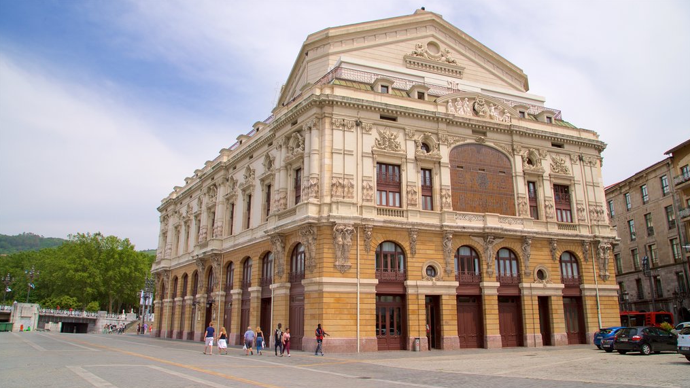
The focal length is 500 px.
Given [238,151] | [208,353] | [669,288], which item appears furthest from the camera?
[669,288]

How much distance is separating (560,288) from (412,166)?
1474 centimetres

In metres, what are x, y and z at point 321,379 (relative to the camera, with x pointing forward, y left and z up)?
(16.69, 0.77, -6.17)

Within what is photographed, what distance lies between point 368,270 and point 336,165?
23.8 feet

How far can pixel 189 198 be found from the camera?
192 ft

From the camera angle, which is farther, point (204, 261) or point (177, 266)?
point (177, 266)

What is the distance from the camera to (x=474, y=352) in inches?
1237

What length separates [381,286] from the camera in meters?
33.0

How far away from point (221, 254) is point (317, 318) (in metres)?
18.1

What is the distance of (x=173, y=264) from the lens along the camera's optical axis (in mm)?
59642

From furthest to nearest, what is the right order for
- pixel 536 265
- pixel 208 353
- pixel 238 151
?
pixel 238 151
pixel 536 265
pixel 208 353

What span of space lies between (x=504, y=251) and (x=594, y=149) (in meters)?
14.1

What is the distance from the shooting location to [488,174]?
126 ft

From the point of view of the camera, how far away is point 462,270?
117 feet

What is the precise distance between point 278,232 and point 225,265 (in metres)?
13.1

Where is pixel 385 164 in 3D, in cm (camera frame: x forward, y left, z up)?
(3568, -285, 213)

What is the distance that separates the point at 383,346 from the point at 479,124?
723 inches

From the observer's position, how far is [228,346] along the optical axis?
40420 mm

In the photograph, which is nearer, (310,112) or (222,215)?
(310,112)

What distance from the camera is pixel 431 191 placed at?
119ft

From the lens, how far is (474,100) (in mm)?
39802

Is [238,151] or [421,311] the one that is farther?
[238,151]

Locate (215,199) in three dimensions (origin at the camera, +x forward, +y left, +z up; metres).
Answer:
(50.48, 12.99, -0.55)
